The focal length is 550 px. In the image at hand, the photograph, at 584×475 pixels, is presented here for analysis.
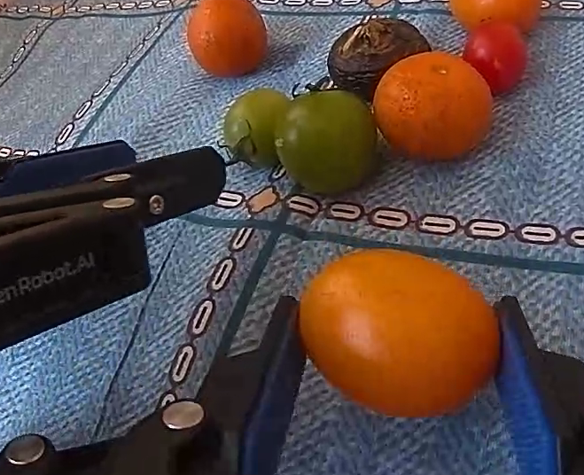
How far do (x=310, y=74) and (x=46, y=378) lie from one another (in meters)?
0.166

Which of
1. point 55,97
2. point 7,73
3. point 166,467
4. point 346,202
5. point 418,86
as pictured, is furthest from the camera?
point 7,73

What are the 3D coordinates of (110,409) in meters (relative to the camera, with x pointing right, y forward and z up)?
(-0.061, 0.166, -0.056)

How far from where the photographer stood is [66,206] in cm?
11.6

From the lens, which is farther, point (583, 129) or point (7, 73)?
point (7, 73)

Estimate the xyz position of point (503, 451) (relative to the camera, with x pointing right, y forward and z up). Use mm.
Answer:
(50, 122, -55)

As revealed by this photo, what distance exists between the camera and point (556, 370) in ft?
0.275

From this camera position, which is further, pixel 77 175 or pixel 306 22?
pixel 306 22

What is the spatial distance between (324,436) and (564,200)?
10.3 cm

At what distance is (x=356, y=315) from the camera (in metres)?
0.107

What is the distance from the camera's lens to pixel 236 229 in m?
0.191

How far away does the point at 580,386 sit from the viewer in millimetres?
79

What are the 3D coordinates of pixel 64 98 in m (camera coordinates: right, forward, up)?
(-0.132, 0.285, 0.074)

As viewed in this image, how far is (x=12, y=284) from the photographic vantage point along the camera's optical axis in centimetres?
9.2

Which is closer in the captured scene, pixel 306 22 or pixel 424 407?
pixel 424 407

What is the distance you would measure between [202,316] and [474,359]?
95mm

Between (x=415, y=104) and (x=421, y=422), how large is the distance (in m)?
0.095

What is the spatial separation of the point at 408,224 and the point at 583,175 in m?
0.061

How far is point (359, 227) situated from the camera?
6.96 inches

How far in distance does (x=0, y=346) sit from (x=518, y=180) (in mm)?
155

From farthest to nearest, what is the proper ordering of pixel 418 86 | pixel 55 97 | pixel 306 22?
1. pixel 55 97
2. pixel 306 22
3. pixel 418 86

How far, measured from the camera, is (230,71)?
23.7 centimetres

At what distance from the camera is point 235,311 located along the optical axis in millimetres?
170
